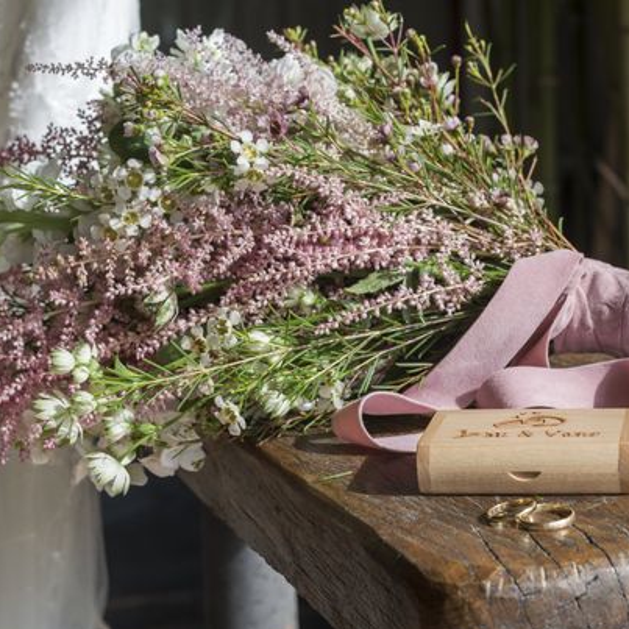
the pair of gold rings length estimate (centimetres) = 3.5
viewer distance to the weathered wood plank seen at (x=597, y=573) (centimetres) = 72.0
direct distance the pink satin ribbon seen at (x=576, y=325)–the weathered wood plank seen at (x=597, y=573) (centimetres) = 20.7
